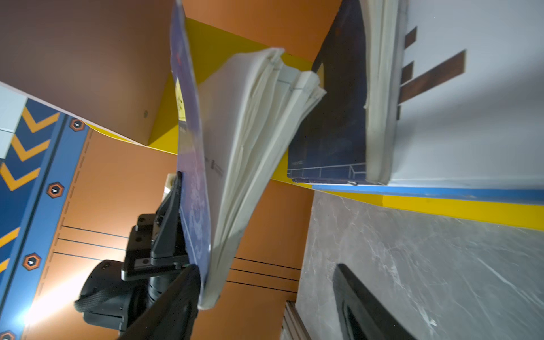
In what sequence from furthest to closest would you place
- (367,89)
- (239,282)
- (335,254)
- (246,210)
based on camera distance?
(239,282)
(335,254)
(367,89)
(246,210)

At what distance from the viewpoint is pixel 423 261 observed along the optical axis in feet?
0.83

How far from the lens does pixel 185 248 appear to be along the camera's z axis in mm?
204

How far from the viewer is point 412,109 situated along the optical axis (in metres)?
0.12

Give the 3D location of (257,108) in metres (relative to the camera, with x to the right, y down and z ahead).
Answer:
(-0.004, -0.025, 0.090)

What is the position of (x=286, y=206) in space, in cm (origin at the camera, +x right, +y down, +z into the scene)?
(7.5, 13.9, 67.9)

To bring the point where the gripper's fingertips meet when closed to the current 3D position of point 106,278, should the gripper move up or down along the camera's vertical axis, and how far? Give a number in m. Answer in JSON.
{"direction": "down", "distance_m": 0.082}

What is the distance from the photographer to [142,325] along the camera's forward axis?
0.197ft

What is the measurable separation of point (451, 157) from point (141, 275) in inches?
10.34

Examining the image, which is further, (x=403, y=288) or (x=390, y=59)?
(x=403, y=288)

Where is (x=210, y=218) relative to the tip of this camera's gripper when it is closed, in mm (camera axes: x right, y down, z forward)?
(-26, -26, 1)

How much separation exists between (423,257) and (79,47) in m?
0.41

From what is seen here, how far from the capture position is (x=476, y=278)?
0.20 metres

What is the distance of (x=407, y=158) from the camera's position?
0.381 ft

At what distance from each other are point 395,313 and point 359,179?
0.27 m

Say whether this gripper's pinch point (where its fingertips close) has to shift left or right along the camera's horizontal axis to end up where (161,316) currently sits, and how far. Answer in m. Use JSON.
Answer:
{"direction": "left", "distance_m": 0.033}

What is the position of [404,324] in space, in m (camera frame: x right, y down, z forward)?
(0.189, 0.202, 0.259)

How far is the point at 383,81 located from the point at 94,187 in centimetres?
77.8

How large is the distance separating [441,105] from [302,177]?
15.0cm

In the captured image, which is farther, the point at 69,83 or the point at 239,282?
the point at 239,282

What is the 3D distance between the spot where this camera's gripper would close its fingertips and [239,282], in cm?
63.9

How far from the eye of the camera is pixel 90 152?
1.970ft

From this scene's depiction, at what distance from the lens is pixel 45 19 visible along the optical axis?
0.11 meters

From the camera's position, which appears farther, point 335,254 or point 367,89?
point 335,254

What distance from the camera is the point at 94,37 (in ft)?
0.49

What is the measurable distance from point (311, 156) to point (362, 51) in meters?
0.11

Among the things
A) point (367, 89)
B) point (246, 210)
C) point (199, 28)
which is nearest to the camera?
point (246, 210)
